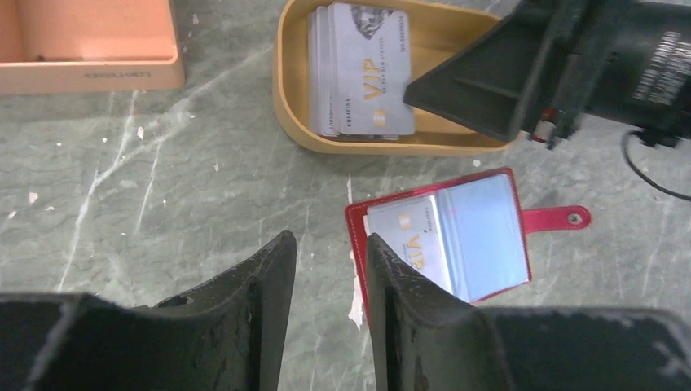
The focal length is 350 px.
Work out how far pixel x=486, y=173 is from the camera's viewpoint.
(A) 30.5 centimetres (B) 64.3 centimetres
A
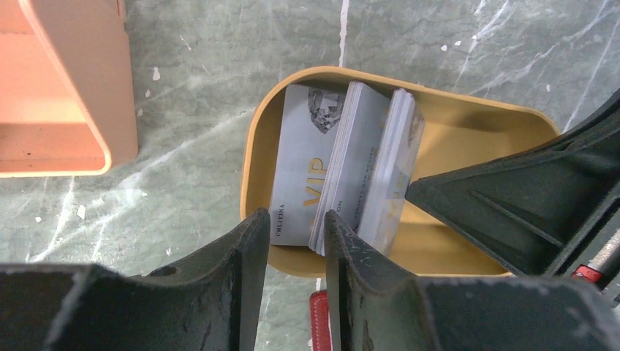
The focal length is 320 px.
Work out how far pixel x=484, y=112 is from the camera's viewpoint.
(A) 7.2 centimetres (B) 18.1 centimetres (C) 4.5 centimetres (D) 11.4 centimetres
B
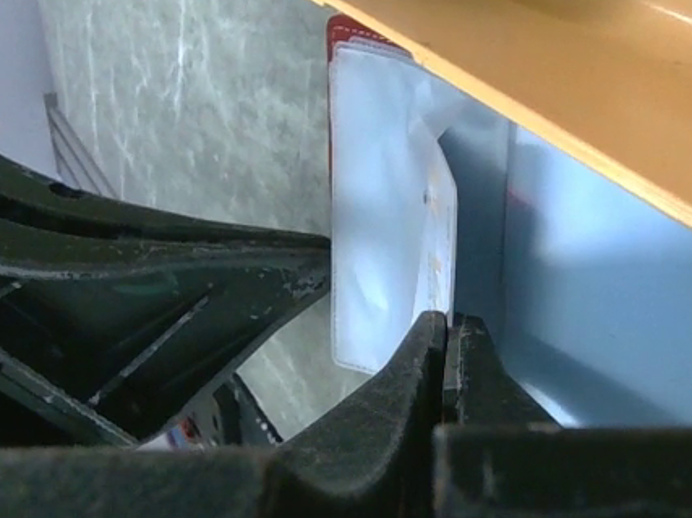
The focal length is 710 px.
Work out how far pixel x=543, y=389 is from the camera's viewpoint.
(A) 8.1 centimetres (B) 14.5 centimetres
B
